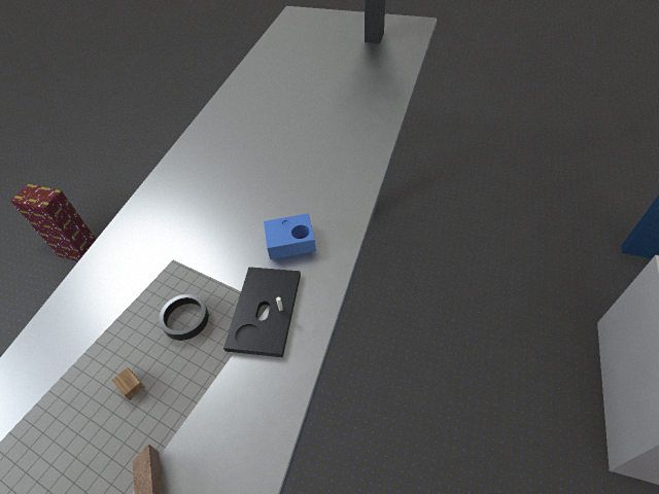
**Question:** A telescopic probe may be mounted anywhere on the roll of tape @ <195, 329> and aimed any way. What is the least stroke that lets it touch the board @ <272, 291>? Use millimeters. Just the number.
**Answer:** 54

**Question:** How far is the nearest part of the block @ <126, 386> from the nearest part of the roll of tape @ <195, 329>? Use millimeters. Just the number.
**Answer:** 89

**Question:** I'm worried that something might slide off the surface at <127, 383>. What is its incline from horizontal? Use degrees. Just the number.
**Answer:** 0

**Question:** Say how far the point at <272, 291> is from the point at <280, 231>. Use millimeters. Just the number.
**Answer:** 146

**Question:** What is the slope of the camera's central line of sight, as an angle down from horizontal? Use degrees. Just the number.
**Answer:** 51

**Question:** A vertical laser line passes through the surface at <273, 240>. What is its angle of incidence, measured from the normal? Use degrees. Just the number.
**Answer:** 0

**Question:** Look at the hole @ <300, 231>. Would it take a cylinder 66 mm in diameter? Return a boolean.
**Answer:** false

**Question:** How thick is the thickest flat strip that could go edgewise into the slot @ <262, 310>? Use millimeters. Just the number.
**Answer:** 25

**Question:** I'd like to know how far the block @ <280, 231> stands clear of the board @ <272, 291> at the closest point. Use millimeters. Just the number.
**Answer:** 34

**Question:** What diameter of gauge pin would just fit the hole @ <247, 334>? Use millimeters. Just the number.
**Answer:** 47

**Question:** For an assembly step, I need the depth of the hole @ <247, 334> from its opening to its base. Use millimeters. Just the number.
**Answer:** 5

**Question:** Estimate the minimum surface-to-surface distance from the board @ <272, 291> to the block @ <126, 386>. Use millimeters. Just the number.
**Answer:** 153

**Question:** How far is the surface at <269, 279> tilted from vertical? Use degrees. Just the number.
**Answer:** 90

